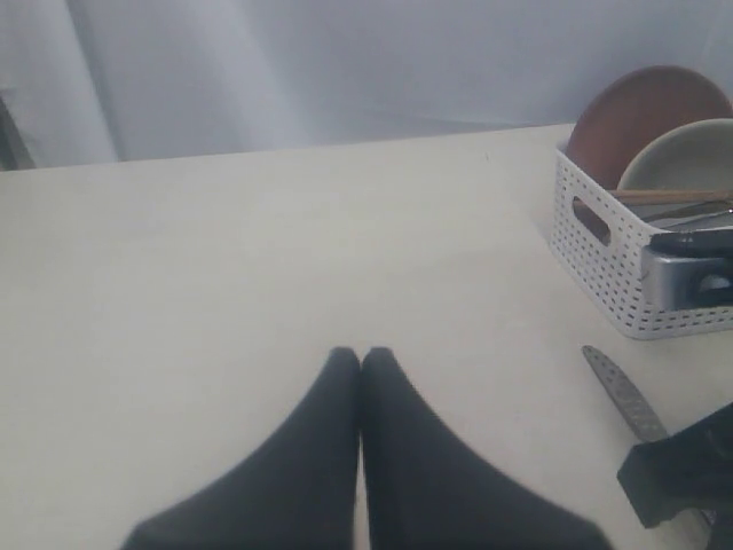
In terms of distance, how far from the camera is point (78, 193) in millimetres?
608

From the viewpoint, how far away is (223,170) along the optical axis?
25.19 inches

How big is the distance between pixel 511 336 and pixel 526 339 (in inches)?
0.40

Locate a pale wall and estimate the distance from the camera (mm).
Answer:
(343, 68), 680 mm

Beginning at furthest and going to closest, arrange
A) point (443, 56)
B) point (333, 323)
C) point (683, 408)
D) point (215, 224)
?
point (443, 56), point (215, 224), point (333, 323), point (683, 408)

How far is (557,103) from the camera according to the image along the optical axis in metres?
0.72

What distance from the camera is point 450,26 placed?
2.157 feet

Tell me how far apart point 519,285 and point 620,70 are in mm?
407

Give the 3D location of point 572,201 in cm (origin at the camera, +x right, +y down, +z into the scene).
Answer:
(15.6, -3.6, 42.5)

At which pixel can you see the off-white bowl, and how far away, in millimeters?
[687,156], 409 millimeters

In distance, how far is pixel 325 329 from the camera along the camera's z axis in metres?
0.41

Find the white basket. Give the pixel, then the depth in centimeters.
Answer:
(606, 258), 39.0 centimeters

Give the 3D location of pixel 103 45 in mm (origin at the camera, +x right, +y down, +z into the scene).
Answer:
(-292, -229, 639)

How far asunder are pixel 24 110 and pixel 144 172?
0.17 m

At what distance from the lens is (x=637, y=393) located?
34.5 centimetres

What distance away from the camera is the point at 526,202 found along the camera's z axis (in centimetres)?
55.0

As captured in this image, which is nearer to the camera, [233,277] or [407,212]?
[233,277]

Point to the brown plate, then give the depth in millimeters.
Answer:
[641,114], 449 millimeters

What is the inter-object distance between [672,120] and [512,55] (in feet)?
0.90

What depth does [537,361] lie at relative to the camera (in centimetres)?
37.4

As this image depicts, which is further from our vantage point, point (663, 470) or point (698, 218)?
point (698, 218)

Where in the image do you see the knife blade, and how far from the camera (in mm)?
(625,395), 343 mm
